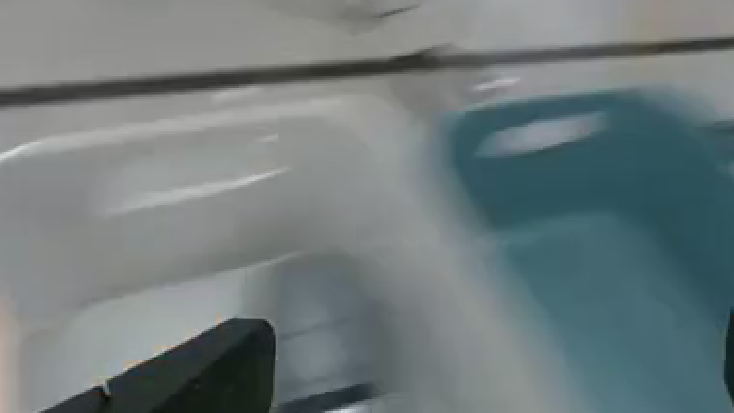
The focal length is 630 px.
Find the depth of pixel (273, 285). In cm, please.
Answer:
23.7 centimetres
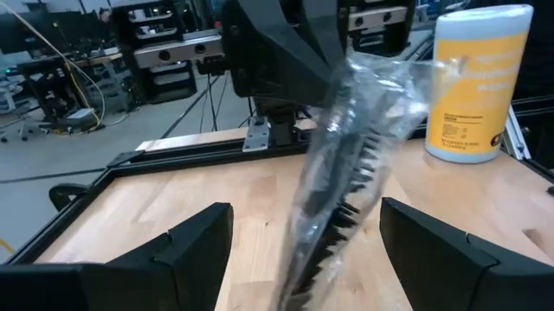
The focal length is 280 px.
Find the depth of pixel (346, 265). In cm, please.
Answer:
30.6 centimetres
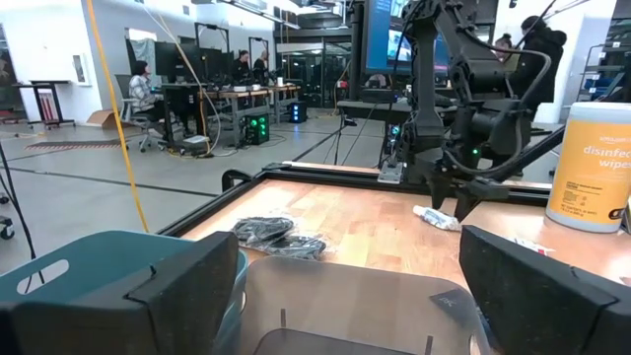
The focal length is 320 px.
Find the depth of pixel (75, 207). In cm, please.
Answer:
267.1 centimetres
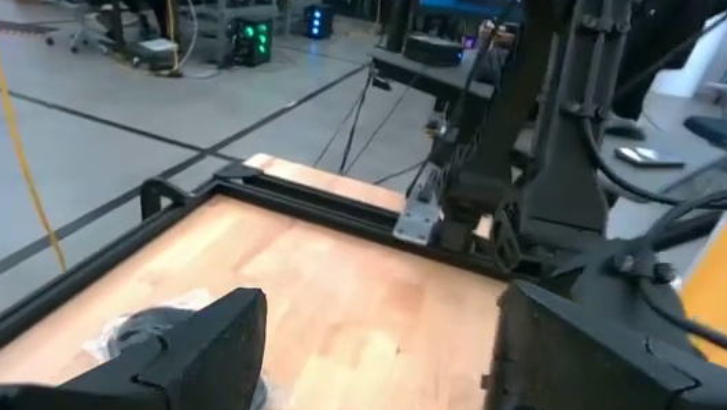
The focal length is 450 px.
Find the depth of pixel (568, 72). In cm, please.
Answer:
32.6 centimetres
